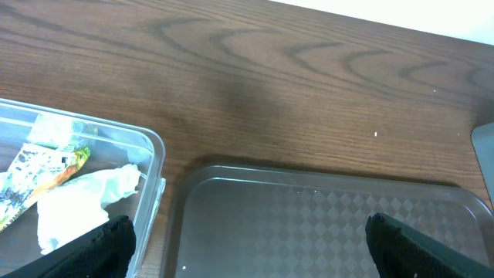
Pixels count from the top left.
**Question:** In the direction the gripper is pointing, how far off is the white tissue seen at (72, 213)? In m, please.
**Answer:** About 0.103 m.

**Question:** Left or right of the claw is the white tissue seen at (72, 213)?
**Answer:** Left.

